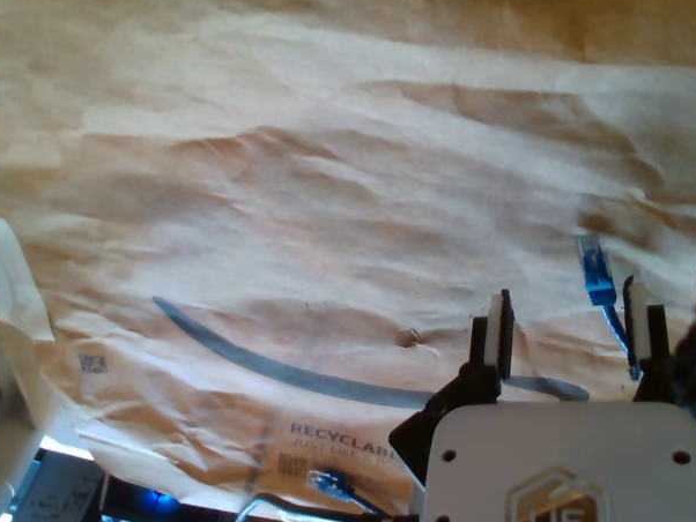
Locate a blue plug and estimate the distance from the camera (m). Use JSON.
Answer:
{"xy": [589, 270], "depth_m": 0.330}

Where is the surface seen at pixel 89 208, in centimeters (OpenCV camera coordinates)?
(-14.0, -2.8, 38.4)

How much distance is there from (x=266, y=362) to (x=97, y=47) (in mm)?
245

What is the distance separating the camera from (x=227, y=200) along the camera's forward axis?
352mm

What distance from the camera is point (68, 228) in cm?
40.2

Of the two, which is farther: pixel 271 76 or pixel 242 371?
pixel 242 371

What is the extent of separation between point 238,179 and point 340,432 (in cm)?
24.5

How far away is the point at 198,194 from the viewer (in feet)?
1.160

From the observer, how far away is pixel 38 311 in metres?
0.475

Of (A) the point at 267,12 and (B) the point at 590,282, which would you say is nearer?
(A) the point at 267,12

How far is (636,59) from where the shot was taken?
0.234 metres

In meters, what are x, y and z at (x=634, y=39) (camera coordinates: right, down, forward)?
(0.091, -0.071, 0.227)

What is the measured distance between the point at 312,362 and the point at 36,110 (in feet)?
0.730

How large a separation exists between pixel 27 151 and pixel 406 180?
0.619ft

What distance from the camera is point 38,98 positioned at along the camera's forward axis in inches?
12.36

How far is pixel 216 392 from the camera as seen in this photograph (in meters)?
0.509

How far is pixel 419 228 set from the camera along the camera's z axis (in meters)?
0.342

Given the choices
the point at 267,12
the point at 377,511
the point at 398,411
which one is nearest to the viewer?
the point at 267,12
